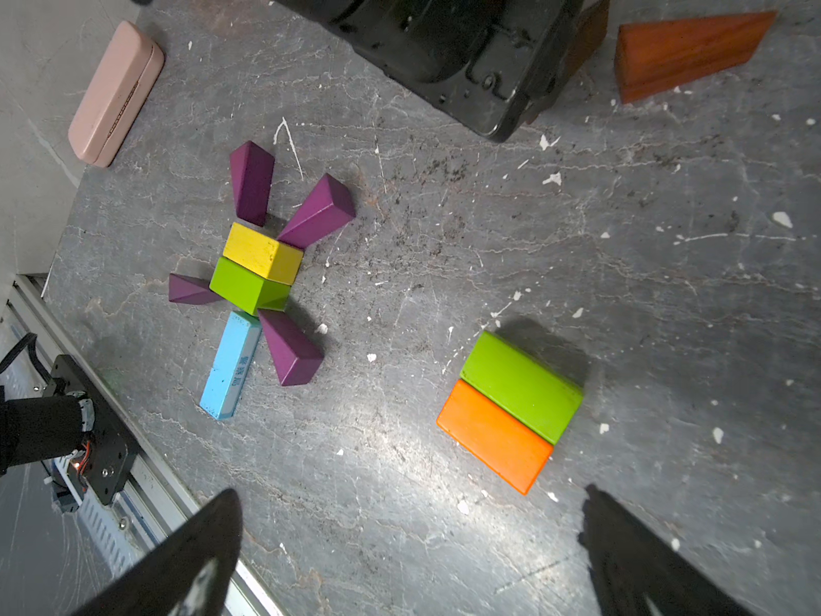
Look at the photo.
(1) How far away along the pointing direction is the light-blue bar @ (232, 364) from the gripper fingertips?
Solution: Approximately 18.2 centimeters
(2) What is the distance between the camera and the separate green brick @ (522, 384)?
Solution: Approximately 18.5 centimeters
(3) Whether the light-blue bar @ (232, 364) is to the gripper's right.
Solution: Nope
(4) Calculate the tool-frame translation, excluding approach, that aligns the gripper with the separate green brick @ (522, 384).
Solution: 5.4 centimeters to the right, 2.9 centimeters down
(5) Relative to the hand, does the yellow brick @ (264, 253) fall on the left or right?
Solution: Left
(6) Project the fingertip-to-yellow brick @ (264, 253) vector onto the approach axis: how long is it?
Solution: Approximately 20.1 centimeters
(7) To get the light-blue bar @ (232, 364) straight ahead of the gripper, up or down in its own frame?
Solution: Down
